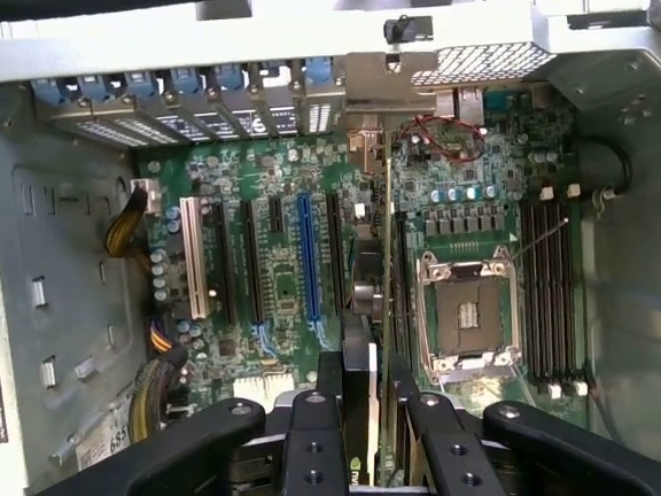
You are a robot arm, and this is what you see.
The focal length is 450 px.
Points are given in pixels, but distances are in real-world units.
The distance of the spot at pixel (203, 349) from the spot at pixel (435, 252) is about 187 millimeters.
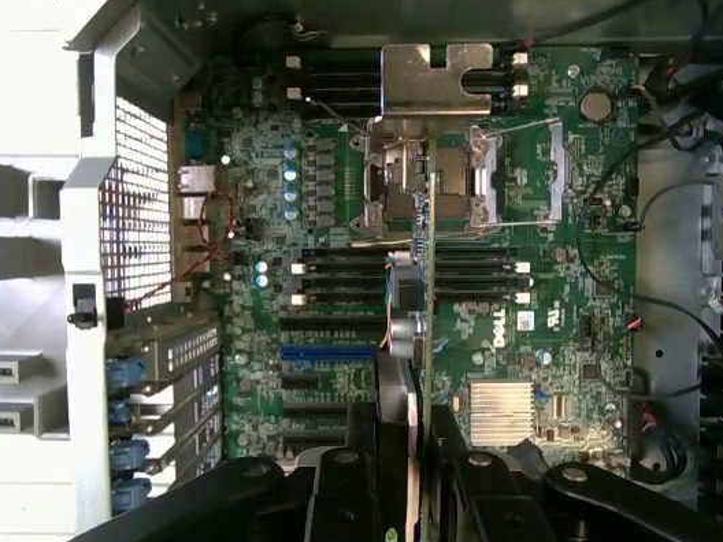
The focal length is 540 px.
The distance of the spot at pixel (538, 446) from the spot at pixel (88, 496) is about 279 millimeters.
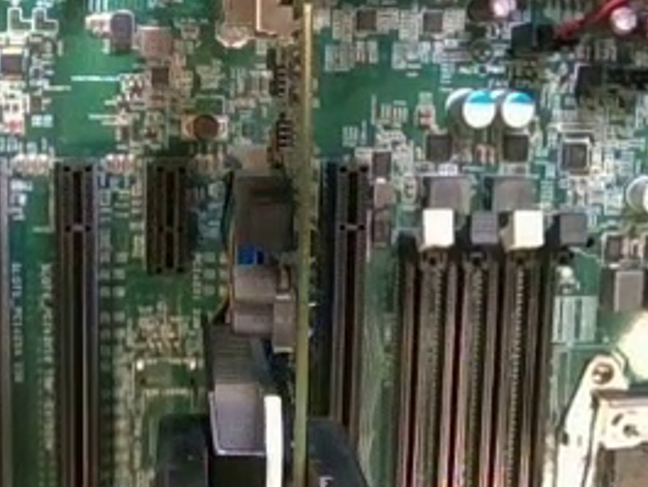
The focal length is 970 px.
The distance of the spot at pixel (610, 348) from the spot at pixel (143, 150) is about 125 millimeters.
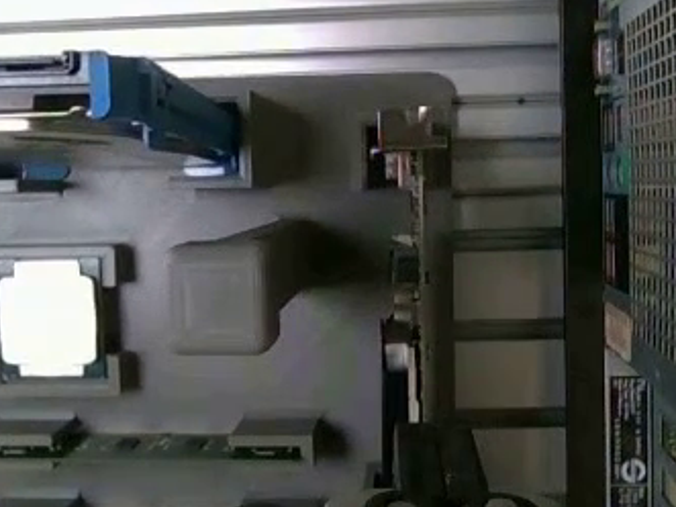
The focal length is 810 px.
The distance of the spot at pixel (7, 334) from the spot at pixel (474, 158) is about 215 millimeters.
